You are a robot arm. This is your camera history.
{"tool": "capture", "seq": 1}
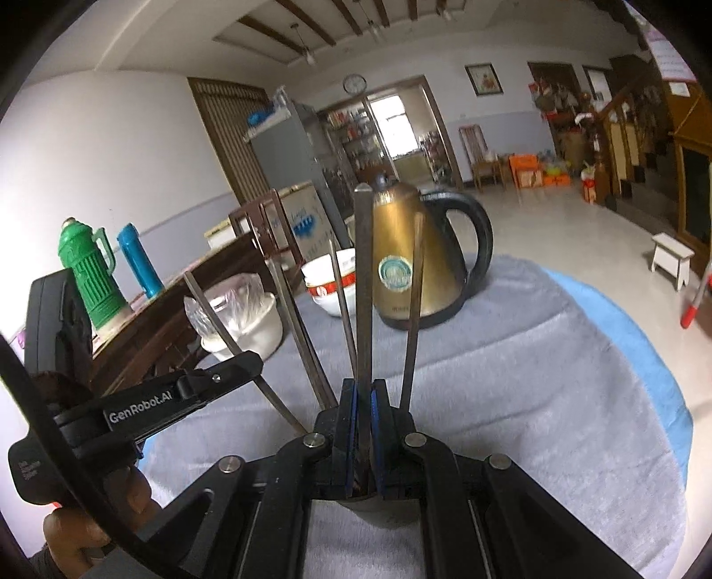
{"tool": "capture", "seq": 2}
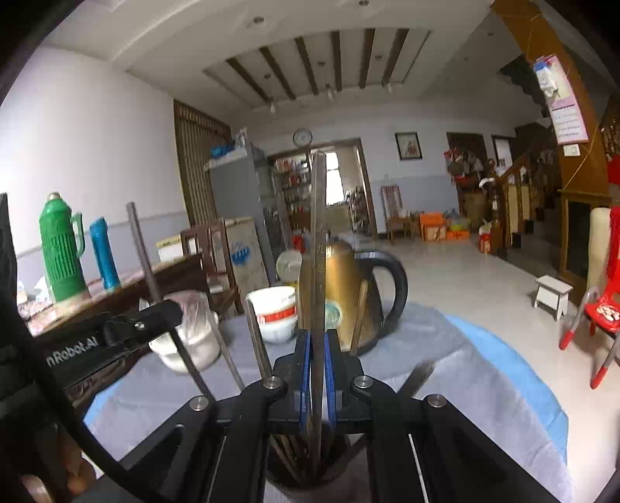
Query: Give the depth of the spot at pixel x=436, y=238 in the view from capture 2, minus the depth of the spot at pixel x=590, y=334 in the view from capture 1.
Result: 136.5 inches
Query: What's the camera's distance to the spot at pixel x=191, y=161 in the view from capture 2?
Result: 93.8 inches
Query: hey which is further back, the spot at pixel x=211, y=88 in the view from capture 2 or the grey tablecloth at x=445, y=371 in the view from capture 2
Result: the spot at pixel x=211, y=88 in the view from capture 2
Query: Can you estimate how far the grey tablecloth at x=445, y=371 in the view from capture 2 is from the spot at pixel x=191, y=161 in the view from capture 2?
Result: 120.4 inches
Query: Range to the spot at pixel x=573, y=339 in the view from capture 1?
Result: 10.7 inches
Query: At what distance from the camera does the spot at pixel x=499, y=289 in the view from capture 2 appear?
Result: 64.9 inches
